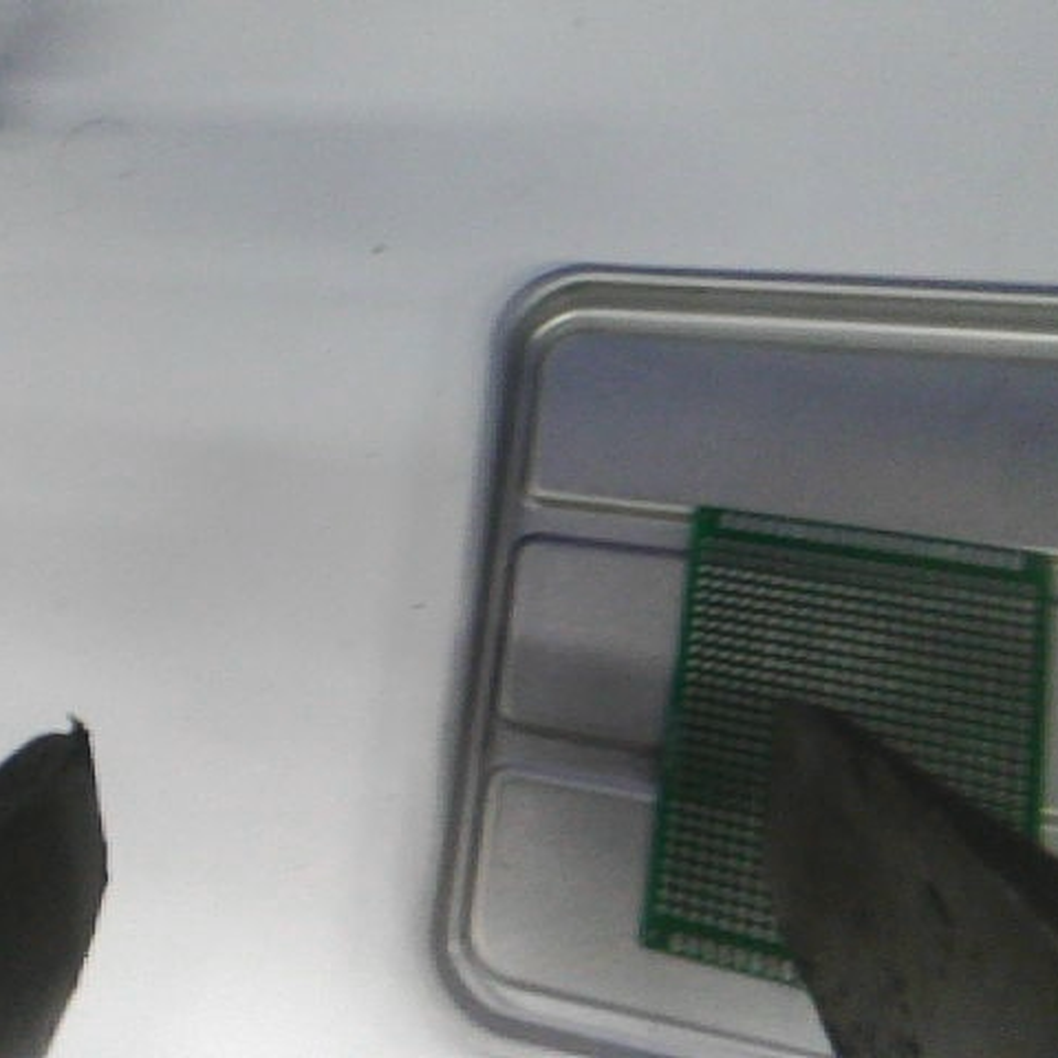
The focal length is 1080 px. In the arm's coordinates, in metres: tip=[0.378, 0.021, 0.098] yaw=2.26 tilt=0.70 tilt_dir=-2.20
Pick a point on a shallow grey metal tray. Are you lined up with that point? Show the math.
Shallow grey metal tray: pixel (911, 408)
Going straight down, the gripper lands at: (537, 826)
Error right in the image ≈ 0.074 m
Error up in the image ≈ 0.074 m
Image right, in the arm's axes = (cos(yaw), sin(yaw)) = (cos(2.26), sin(2.26)) = (-0.636, 0.772)
Image up, in the arm's axes = (-sin(yaw), cos(yaw)) = (-0.772, -0.636)
Move = error right × image right + error up × image up = 0.074 × (-0.636, 0.772) + 0.074 × (-0.772, -0.636) = (-0.104, 0.010) m
Target = tip + move = (0.378, 0.021) + (-0.104, 0.010) = (0.274, 0.031) m
Length of the move = √((-0.104)² + 0.010²) = 0.104 m
Lined up (within 0.02 m)? 0.104 ≥ 0.02, so no
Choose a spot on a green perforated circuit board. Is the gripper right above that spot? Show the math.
Green perforated circuit board: pixel (907, 633)
Going straight down, the gripper lands at: (537, 826)
Error right in the image ≈ 0.067 m
Error up in the image ≈ 0.031 m
Image right, in the arm's axes = (cos(yaw), sin(yaw)) = (cos(2.26), sin(2.26)) = (-0.636, 0.772)
Image up, in the arm's axes = (-sin(yaw), cos(yaw)) = (-0.772, -0.636)
Move = error right × image right + error up × image up = 0.067 × (-0.636, 0.772) + 0.031 × (-0.772, -0.636) = (-0.067, 0.032) m
Target = tip + move = (0.378, 0.021) + (-0.067, 0.032) = (0.311, 0.053) m
Length of the move = √((-0.067)² + 0.032²) = 0.074 m
Lined up (within 0.02 m)? 0.074 ≥ 0.02, so no
